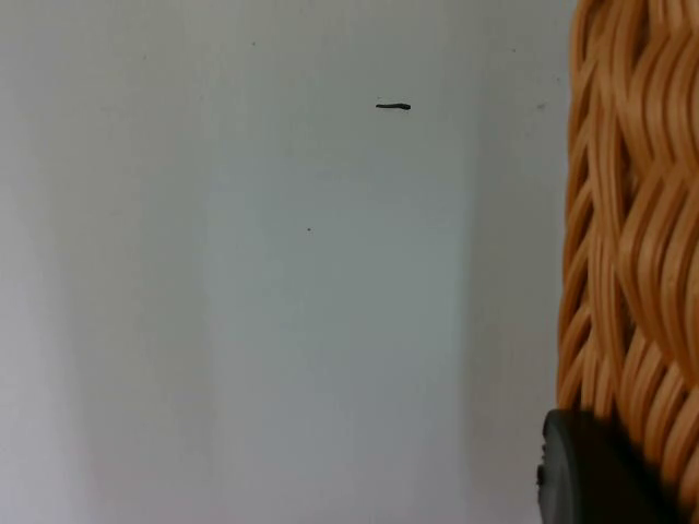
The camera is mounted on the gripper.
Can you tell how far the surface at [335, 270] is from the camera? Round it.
The depth is 26 centimeters.
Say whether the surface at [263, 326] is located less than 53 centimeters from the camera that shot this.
yes
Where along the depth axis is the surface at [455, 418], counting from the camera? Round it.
It's about 31 centimeters away.
